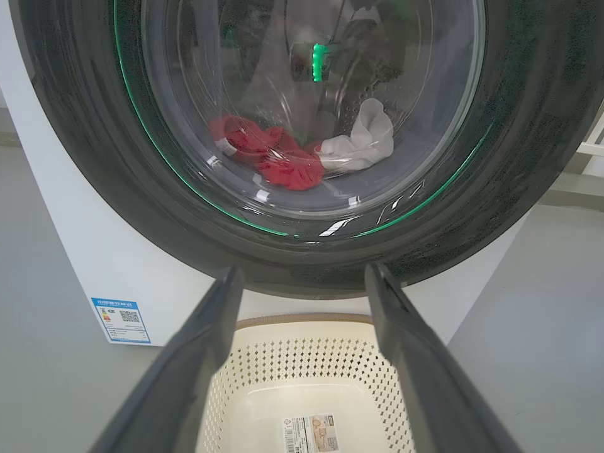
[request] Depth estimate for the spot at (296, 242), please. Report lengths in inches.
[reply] roughly 13.2 inches
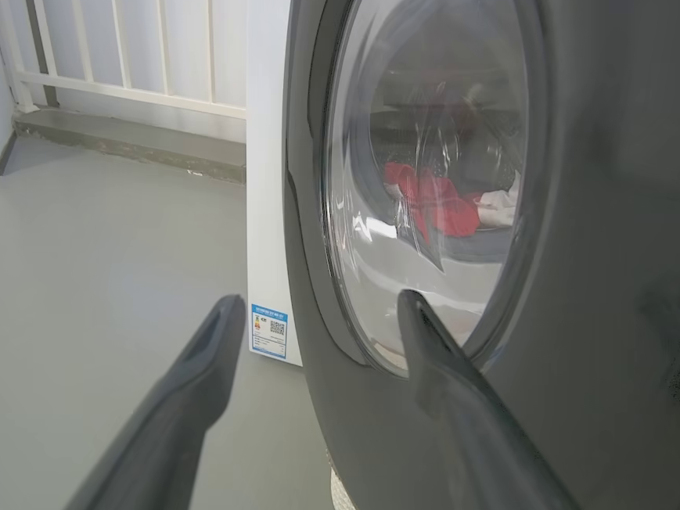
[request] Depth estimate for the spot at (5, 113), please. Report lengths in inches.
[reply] roughly 43.5 inches
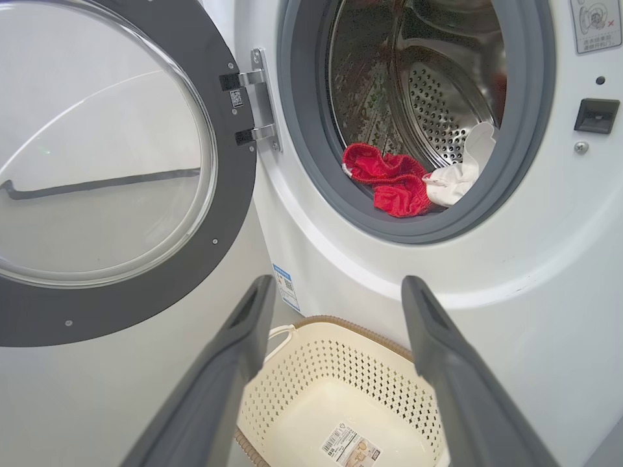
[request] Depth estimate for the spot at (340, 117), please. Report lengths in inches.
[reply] roughly 18.0 inches
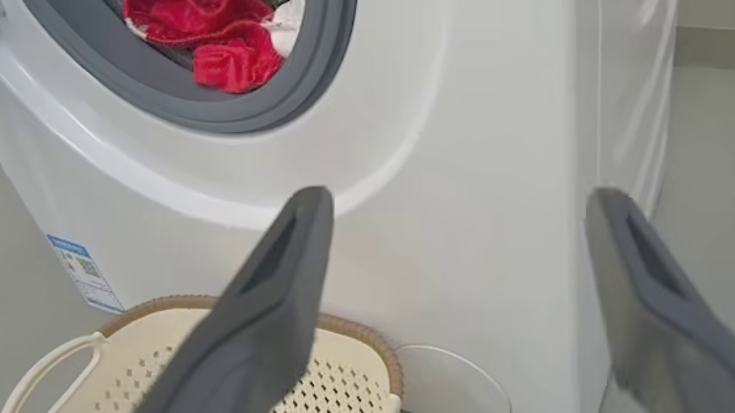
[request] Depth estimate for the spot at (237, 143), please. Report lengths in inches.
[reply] roughly 18.8 inches
